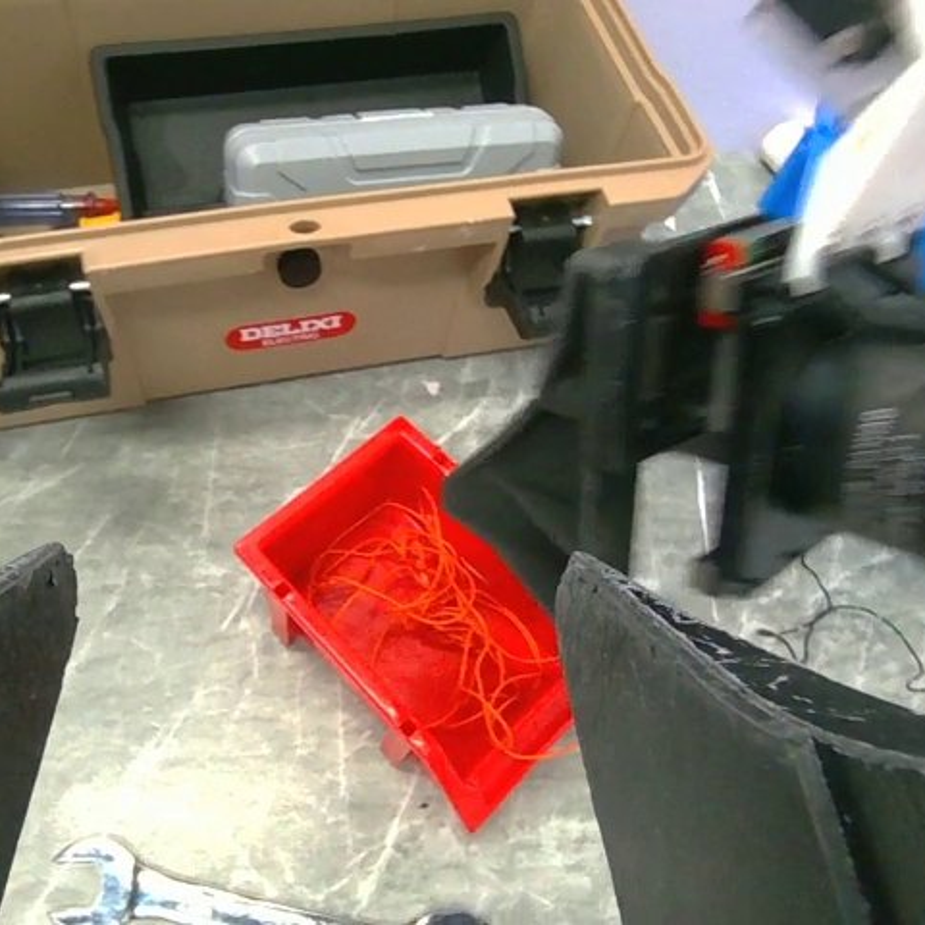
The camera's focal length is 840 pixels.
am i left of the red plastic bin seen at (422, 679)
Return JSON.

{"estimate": true}

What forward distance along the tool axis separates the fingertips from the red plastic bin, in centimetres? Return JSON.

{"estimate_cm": 12.4}

